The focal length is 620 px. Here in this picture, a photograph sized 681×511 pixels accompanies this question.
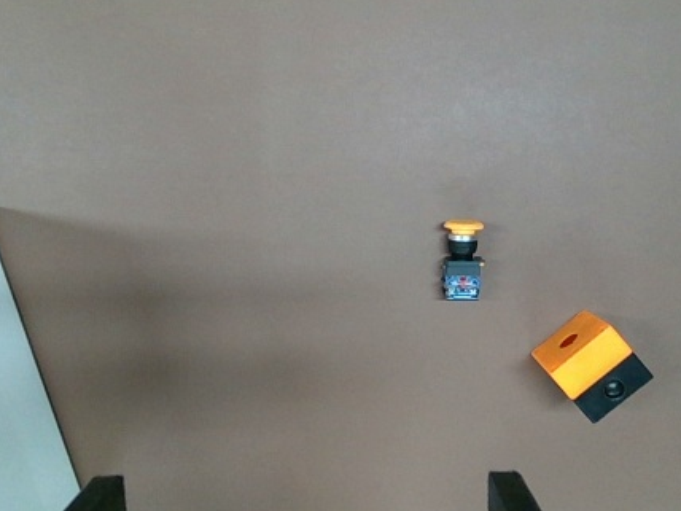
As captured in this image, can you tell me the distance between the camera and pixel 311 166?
0.624 meters

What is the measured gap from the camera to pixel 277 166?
2.052ft

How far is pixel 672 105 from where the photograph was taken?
0.595m

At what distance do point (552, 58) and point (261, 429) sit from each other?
0.483m

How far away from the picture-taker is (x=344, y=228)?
24.81 inches

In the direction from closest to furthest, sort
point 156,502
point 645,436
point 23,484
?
point 23,484
point 645,436
point 156,502

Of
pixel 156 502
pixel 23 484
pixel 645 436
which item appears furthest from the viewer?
pixel 156 502

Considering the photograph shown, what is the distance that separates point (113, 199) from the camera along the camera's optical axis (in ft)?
2.095

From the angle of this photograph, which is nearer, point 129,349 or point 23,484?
point 23,484

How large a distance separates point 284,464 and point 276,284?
19.8 cm

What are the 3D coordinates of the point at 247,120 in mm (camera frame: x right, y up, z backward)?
(-93, 136, -621)

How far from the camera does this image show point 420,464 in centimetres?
65.8

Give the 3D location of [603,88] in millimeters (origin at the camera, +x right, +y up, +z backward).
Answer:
(257, 163, -597)

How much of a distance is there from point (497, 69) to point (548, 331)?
0.885 feet

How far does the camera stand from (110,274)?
2.128ft

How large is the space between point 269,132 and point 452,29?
0.206 m

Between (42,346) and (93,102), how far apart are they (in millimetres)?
265

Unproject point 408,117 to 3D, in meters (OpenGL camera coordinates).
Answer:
(0.067, 0.137, -0.613)

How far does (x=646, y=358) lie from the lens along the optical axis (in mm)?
628

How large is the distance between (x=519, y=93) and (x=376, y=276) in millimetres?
230

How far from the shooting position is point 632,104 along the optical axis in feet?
1.960

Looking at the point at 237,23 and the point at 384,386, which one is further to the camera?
the point at 384,386

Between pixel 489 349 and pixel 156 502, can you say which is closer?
pixel 489 349
